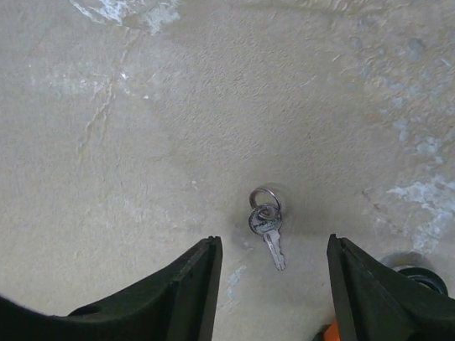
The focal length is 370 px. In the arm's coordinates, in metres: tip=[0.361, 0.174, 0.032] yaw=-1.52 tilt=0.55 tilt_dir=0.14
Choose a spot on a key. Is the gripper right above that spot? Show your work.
Key: pixel (264, 218)
Where the gripper would land: (278, 220)
Error right in the picture ≈ -0.006 m
Error up in the picture ≈ 0.000 m
Picture right, in the arm's axes = (cos(yaw), sin(yaw)) = (cos(-1.52), sin(-1.52)) = (0.051, -0.999)
Picture up, in the arm's axes = (-sin(yaw), cos(yaw)) = (0.999, 0.051)
Move = error right * picture right + error up * picture up = -0.006 * (0.051, -0.999) + 0.000 * (0.999, 0.051) = (0.000, 0.006) m
Goal = tip + move = (0.361, 0.174) + (0.000, 0.006) = (0.361, 0.180) m
Length of the move = sqrt(0.000^2 + 0.006^2) = 0.006 m
Lined up (within 0.02 m)? 0.006 < 0.02, so yes
